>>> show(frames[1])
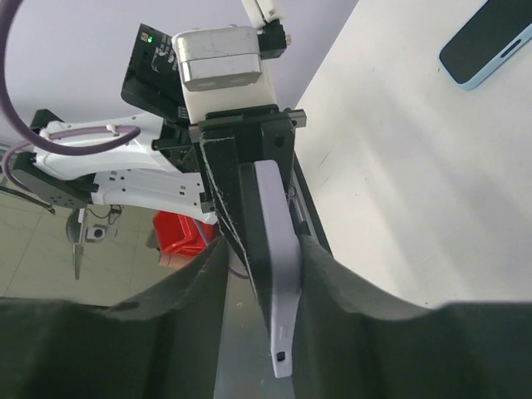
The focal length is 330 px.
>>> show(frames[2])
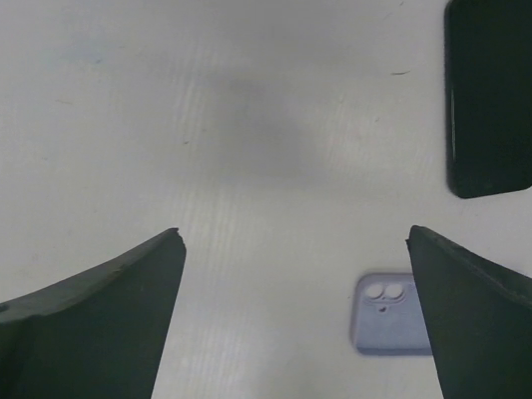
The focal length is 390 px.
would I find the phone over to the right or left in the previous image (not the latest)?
Right
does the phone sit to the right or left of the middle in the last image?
Right
